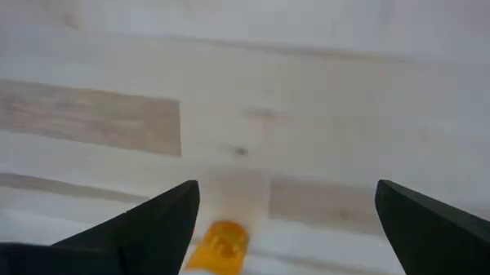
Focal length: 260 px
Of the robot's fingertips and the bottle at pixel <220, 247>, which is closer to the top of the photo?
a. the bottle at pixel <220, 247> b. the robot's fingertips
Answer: b
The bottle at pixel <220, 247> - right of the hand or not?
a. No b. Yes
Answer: a
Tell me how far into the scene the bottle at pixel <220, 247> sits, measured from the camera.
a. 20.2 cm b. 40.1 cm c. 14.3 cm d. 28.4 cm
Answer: a
